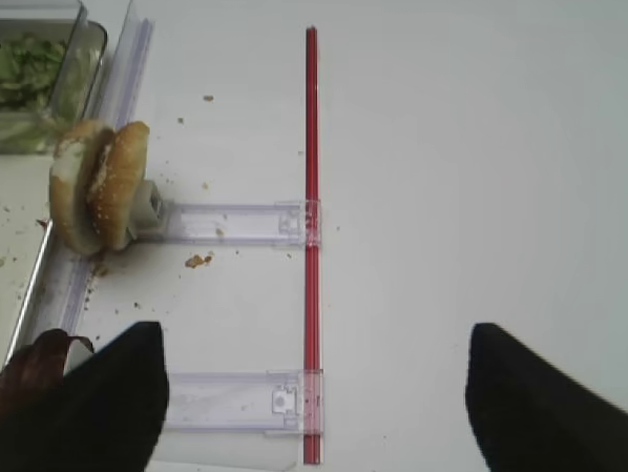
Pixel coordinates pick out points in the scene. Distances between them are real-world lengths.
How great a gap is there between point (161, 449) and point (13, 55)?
1.118 ft

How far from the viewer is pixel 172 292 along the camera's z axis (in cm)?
36.5

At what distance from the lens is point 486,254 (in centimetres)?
38.8

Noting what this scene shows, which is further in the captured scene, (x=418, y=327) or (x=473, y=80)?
(x=473, y=80)

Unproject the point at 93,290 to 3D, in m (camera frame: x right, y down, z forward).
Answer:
(-0.154, 0.038, 0.364)

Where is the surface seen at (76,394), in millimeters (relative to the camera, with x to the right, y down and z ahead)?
(-39, 26, 86)

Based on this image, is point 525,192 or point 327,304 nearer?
point 327,304

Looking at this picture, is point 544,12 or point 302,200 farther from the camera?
point 544,12

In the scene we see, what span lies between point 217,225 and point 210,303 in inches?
2.51

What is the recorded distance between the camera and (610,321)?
364mm

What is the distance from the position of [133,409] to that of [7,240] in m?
0.337

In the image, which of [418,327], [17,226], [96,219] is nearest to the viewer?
[96,219]

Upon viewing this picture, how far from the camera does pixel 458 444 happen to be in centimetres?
32.0

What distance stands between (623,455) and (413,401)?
0.901 feet

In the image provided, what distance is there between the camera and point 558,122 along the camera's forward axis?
45.8cm

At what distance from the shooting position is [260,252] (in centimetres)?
38.4

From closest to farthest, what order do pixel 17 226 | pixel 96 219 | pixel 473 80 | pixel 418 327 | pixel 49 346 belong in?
pixel 49 346 < pixel 96 219 < pixel 418 327 < pixel 17 226 < pixel 473 80

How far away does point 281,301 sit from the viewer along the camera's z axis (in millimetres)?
364

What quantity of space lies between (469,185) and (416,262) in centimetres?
8.8

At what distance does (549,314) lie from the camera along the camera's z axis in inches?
14.37

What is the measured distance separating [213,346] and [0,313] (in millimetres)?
145

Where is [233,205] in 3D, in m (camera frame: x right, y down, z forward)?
(-0.063, -0.024, 0.403)

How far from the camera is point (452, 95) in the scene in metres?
0.472
